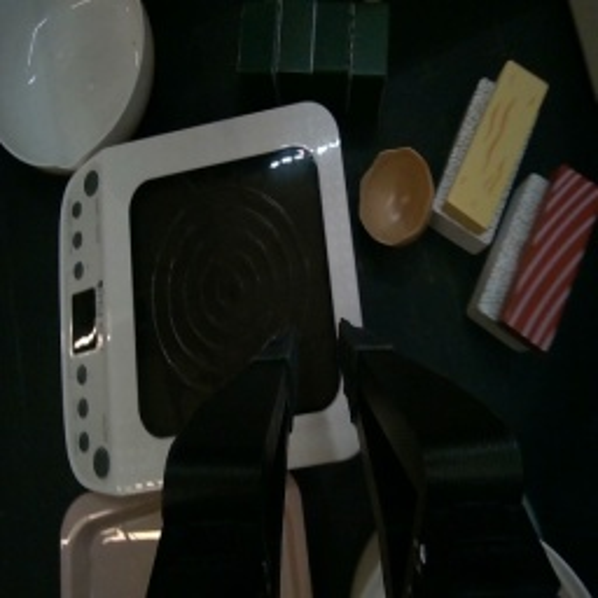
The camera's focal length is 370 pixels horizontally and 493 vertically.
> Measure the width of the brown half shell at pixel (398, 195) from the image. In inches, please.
1.7 in
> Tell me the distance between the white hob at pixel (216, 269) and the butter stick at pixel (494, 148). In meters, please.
0.177 m
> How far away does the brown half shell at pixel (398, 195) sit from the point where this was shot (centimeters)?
23.6 cm
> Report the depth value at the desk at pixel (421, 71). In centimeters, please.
26.5 cm
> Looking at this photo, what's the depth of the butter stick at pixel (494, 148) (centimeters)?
21.9 cm
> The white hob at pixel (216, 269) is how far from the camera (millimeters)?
224 mm
